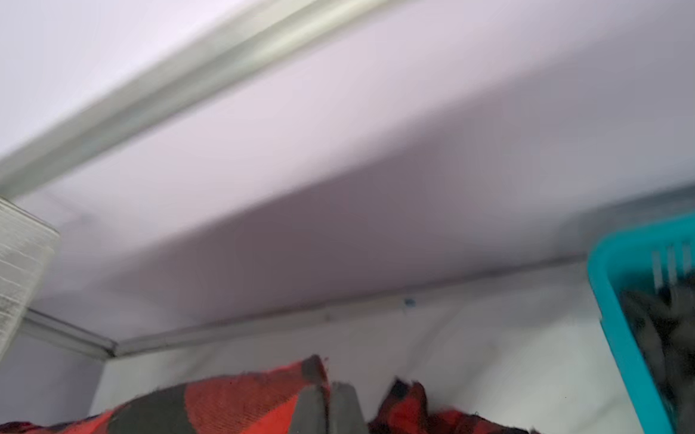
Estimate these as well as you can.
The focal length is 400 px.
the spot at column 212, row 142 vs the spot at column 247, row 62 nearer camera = spot at column 247, row 62
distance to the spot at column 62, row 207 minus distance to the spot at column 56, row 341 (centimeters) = -32.3
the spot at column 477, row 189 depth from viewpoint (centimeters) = 39.0
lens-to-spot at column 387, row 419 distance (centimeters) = 43.7
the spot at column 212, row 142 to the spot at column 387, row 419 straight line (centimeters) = 31.4
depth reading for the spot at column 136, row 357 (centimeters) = 72.7
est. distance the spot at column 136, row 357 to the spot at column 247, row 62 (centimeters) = 66.1
